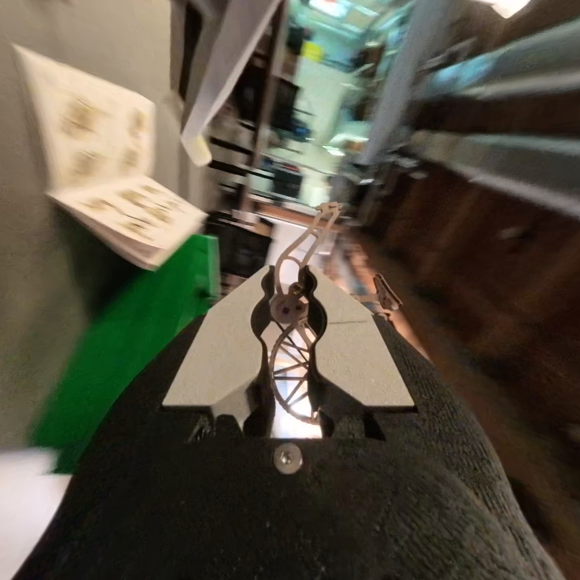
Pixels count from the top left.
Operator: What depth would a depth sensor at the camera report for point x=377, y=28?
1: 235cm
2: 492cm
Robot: 2
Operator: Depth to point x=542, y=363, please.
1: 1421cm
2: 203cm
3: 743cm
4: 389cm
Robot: 2
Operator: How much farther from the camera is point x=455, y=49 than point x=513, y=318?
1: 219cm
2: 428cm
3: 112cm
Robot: 3
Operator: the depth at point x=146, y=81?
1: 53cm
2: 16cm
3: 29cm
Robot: 3
